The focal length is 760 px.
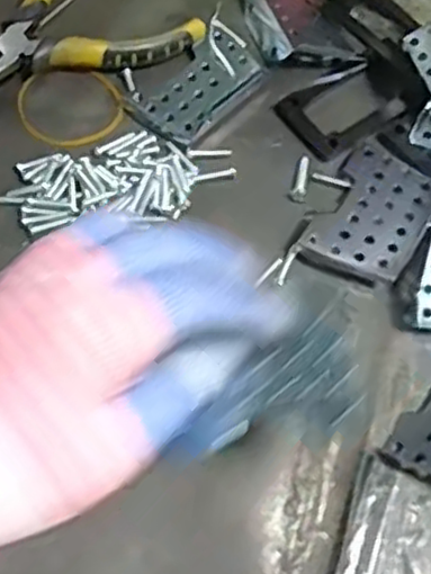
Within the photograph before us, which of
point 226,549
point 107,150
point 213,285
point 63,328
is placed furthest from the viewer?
point 107,150

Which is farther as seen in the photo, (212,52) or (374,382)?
(212,52)

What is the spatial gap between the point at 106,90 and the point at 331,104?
0.394ft

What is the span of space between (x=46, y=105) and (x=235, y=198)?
113 millimetres

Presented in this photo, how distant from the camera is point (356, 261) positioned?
0.350 meters

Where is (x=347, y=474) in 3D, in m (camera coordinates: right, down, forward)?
(0.052, 0.073, 0.328)

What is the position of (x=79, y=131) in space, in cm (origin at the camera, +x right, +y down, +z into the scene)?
(-7.1, -8.1, 38.2)

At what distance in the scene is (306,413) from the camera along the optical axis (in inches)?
13.05

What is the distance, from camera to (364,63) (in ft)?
1.324

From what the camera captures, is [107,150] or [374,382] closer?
[374,382]

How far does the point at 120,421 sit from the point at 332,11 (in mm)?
281

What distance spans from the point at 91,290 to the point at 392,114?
22.8cm

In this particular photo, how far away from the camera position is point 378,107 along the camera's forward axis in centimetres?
39.5

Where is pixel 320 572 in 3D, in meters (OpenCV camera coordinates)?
(0.038, 0.106, 0.315)

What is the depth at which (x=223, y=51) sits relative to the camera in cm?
39.9

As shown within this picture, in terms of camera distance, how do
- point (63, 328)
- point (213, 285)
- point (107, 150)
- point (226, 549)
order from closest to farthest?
point (63, 328) → point (213, 285) → point (226, 549) → point (107, 150)

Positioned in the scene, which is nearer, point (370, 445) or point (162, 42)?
point (370, 445)

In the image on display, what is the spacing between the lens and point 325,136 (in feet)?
1.264

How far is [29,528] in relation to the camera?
0.778 ft

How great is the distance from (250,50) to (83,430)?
0.834 feet

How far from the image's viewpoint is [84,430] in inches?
8.97

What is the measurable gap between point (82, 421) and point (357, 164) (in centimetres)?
21.1

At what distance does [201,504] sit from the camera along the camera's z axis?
1.037ft
